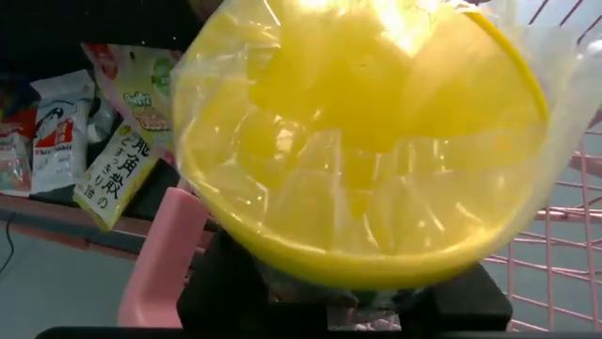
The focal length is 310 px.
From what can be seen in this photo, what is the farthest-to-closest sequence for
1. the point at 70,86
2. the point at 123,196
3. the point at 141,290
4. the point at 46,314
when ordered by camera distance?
the point at 46,314 > the point at 70,86 > the point at 123,196 > the point at 141,290

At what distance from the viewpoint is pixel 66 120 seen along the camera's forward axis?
1.782 ft

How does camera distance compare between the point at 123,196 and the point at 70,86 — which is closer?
the point at 123,196

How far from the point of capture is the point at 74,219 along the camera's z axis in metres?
0.539

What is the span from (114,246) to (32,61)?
0.584m

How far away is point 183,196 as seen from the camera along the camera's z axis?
0.171 metres

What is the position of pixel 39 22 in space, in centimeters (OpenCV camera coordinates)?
(-47.4, -27.1, 56.4)

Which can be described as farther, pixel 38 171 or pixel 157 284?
pixel 38 171

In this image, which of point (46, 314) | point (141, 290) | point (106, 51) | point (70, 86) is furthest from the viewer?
point (46, 314)

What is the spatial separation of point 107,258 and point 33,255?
36.8cm

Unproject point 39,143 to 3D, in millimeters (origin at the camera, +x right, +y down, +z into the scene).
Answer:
(-470, -48, 556)

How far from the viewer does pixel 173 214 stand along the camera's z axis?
16.7 cm

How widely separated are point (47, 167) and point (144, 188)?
0.708 ft

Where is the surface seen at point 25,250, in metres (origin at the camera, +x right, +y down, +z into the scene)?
(-1.044, 0.309, 1.180)

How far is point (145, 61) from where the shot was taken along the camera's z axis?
0.956 ft

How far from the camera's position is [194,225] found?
0.175 m

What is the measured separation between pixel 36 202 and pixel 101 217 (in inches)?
8.09

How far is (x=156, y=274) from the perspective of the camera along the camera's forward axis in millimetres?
157

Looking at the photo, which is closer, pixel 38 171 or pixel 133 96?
pixel 133 96

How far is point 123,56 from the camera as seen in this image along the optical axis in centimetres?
30.9

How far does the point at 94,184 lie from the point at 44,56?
375 millimetres

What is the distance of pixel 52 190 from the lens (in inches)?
21.48

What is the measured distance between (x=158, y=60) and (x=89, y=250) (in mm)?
1030
